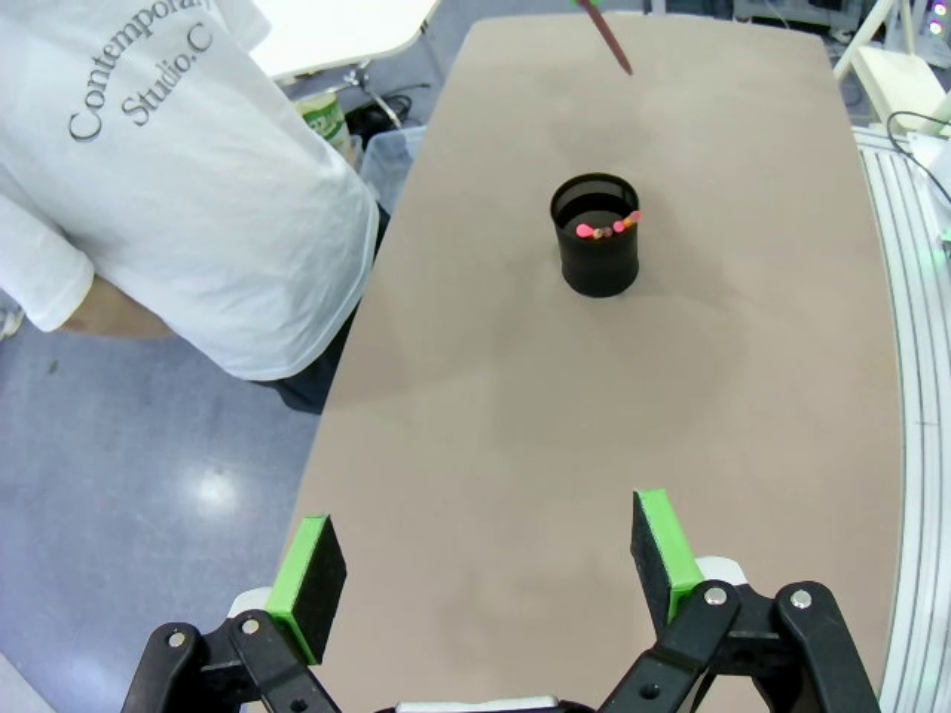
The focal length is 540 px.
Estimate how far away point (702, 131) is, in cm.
60.6
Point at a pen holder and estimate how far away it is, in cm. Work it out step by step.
Position in the image: (599, 268)
Opposite edges: (595, 174), (595, 296)
Size in the image = 296 - 174 = 122 px
Physical size: about 12.4 cm
Depth = focal length * physical size / size in the image = 540 * 12.4 / 122 = 54.9 cm
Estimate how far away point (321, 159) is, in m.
0.699
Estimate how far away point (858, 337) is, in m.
0.459
